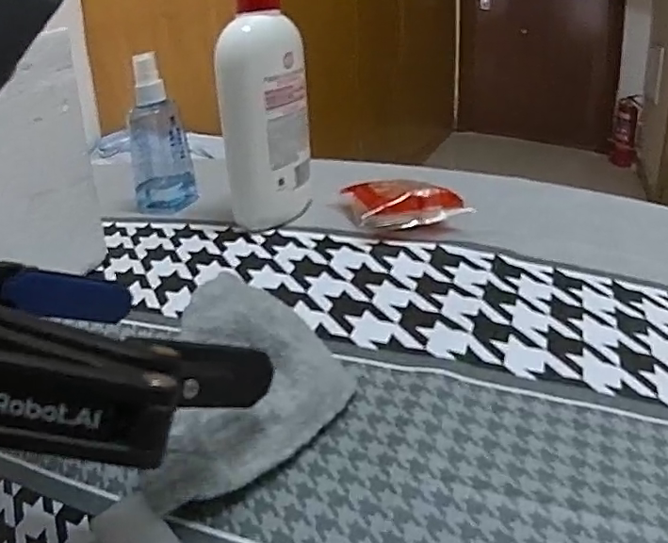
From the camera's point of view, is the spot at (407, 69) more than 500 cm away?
Nope.

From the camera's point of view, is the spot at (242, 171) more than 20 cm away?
Yep.

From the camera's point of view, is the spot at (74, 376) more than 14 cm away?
Nope.

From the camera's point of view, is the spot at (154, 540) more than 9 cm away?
Yep.

